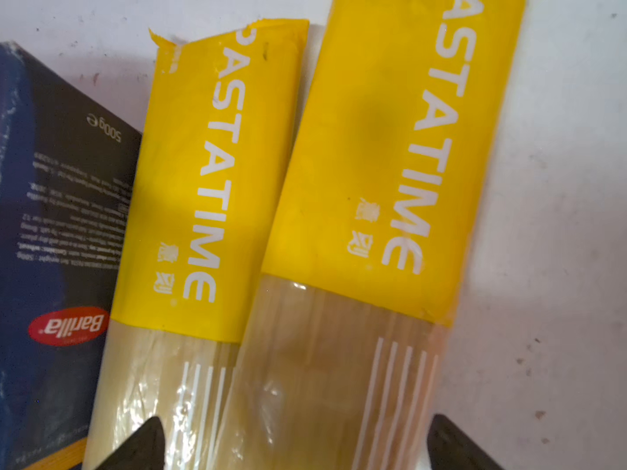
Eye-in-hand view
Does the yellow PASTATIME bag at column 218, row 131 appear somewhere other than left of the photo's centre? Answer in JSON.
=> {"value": "no"}
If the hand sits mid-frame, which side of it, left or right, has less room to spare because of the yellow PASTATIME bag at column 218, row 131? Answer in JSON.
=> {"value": "left"}
